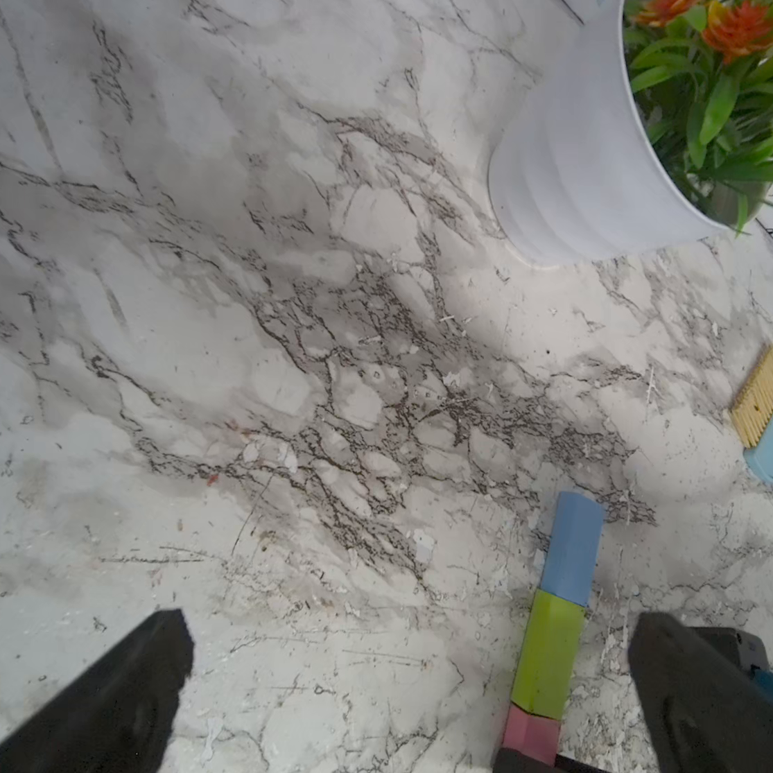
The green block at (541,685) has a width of 3.1 cm.
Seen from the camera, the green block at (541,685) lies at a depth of 26.5 cm.
